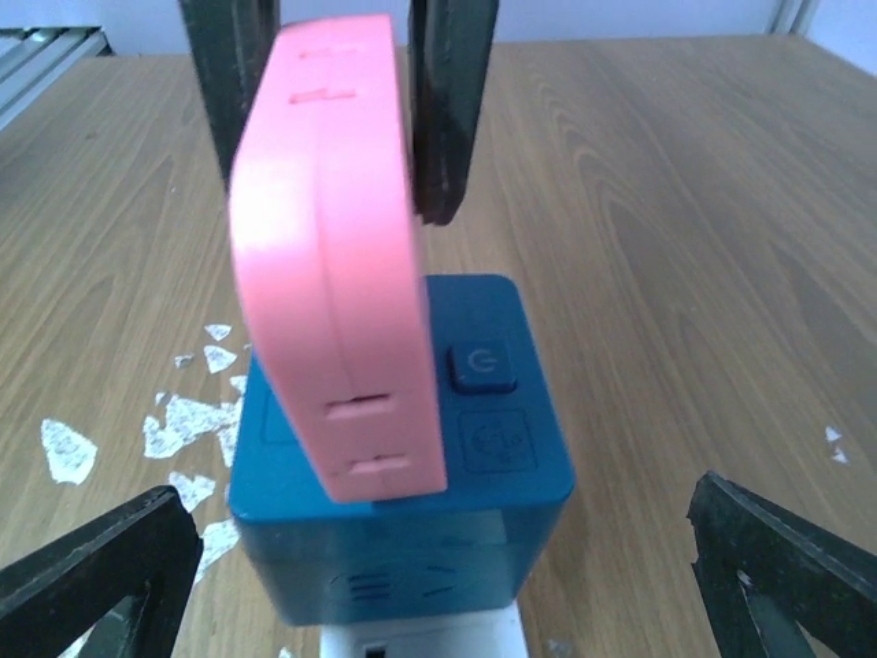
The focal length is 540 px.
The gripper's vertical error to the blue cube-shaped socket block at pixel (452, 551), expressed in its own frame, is 10 mm down.
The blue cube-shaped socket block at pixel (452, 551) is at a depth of 101 mm.
